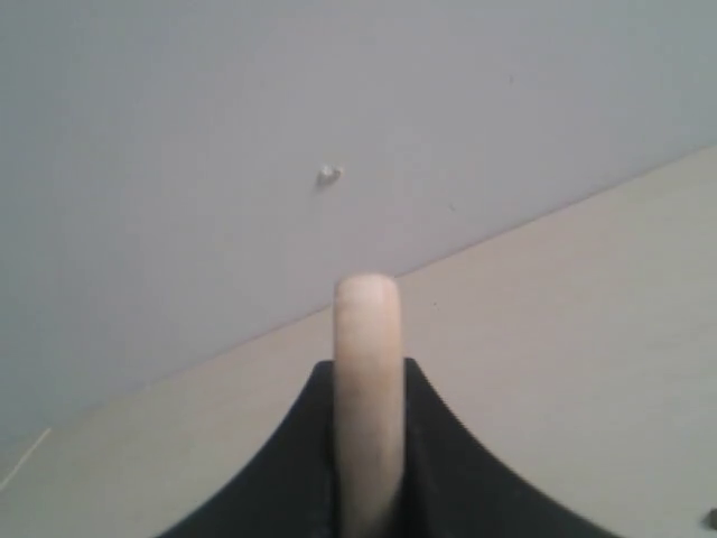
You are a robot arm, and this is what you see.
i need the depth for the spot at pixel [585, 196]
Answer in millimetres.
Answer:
480 millimetres.
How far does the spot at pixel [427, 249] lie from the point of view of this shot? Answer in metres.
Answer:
0.529 metres.
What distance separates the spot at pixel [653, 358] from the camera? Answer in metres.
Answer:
0.298 metres.
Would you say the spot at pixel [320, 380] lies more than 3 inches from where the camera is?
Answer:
Yes.
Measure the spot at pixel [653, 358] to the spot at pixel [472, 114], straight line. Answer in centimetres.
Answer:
24.5 centimetres.
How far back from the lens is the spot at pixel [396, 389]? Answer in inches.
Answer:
3.4 inches.
